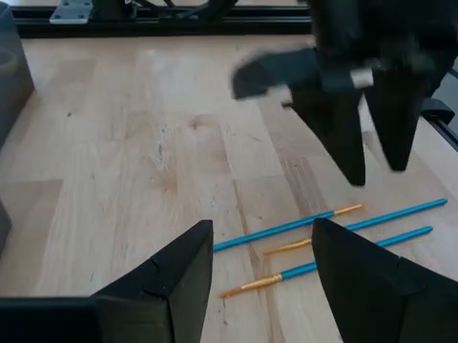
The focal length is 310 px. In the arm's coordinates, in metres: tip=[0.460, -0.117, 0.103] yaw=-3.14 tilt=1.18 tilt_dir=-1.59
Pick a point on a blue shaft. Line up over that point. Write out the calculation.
Blue shaft: at (307, 267)
Spot straight below the gripper: (238, 337)
Offset right in the image ≈ 0.047 m
Offset up in the image ≈ 0.045 m
Image right, in the arm's axes = (cos(yaw), sin(yaw)) = (cos(-3.14), sin(-3.14)) = (-1.000, -0.002)
Image up, in the arm's axes = (-sin(yaw), cos(yaw)) = (0.002, -1.000)
Move = offset right · image right + offset up · image up = 0.047 · (-1.000, -0.002) + 0.045 · (0.002, -1.000) = (-0.047, -0.045) m
New position = tip + move = (0.460, -0.117) + (-0.047, -0.045) = (0.413, -0.162) m
Length of the move = √((-0.047)² + (-0.045)²) = 0.065 m
Lined up to begin with (within 0.02 m)? 0.065 ≥ 0.02, so no
